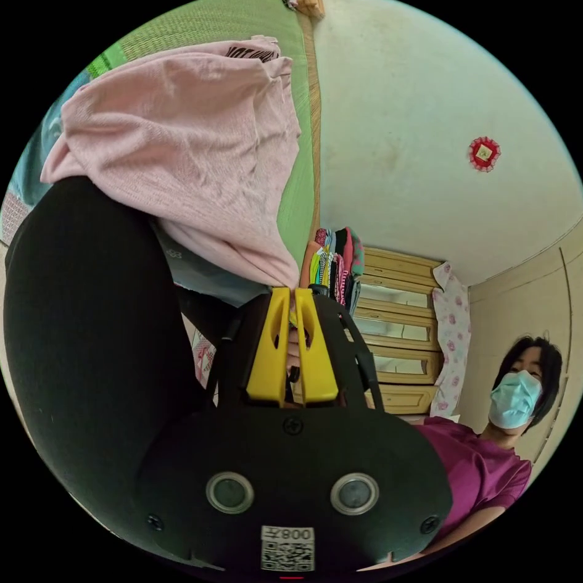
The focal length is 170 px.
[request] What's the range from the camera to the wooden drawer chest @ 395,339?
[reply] The photo places the wooden drawer chest @ 395,339 at a depth of 2.14 m.
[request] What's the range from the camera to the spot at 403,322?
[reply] The photo places the spot at 403,322 at a depth of 2.17 m.
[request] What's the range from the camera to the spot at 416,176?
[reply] The photo places the spot at 416,176 at a depth of 1.15 m.
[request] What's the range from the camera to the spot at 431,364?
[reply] The photo places the spot at 431,364 at a depth of 1.91 m.
